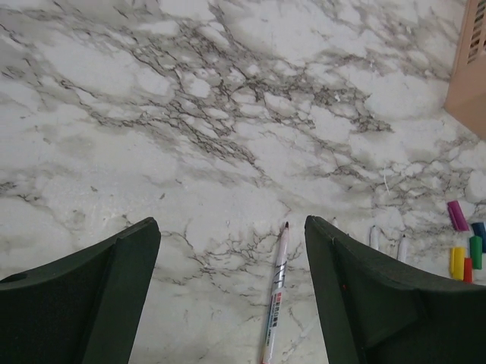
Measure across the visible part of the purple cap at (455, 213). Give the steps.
Physical size ≈ 3.9 cm
Endpoints: (450, 202), (463, 230)
Size in pixels = sqrt((463 - 450)^2 + (230 - 202)^2) = 31 px
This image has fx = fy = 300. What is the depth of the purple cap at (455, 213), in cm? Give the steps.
Depth = focal length * physical size / size in pixels = 300 * 3.9 / 31 = 37.7 cm
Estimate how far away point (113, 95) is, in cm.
26.7
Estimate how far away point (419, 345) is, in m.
0.060
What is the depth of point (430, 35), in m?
0.463
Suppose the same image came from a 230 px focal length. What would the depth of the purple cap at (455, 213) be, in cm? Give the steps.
Depth = focal length * physical size / size in pixels = 230 * 3.9 / 31 = 28.9 cm
